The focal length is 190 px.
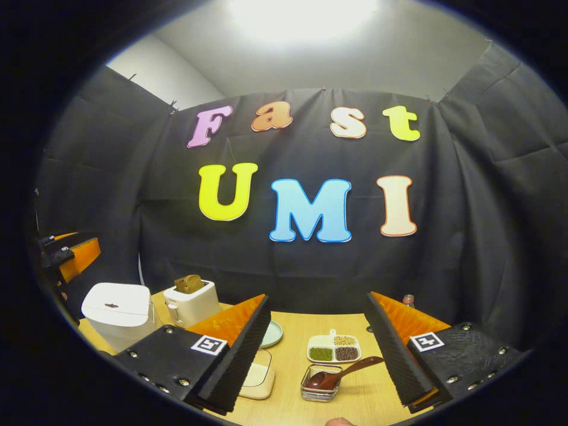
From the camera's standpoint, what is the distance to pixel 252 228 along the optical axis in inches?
32.49

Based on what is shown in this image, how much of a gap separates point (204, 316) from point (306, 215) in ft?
2.04

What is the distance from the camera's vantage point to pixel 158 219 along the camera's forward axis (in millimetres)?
887

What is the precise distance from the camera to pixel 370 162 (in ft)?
2.49

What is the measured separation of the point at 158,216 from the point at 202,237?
0.33 metres

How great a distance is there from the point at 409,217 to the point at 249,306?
2.596 feet

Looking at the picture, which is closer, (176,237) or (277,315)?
(277,315)

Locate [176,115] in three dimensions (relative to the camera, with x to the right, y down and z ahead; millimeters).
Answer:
(-819, -783, 1041)

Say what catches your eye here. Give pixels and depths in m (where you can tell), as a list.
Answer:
- wooden table (290, 328): 0.577 m
- wire chopstick holder (318, 391)
- white toaster (192, 302): 0.517 m
- wooden spoon (365, 363)
- cooker (115, 305)

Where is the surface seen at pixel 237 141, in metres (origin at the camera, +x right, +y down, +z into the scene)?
(-0.254, -0.420, 0.913)

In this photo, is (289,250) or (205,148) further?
(205,148)

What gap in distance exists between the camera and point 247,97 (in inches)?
38.67

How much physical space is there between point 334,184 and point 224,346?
78.4cm

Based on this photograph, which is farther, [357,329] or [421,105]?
[421,105]

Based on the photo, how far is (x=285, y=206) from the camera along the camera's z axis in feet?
2.67

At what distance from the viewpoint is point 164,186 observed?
3.015ft

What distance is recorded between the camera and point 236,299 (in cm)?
79.1

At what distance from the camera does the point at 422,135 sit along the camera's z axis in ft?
2.33
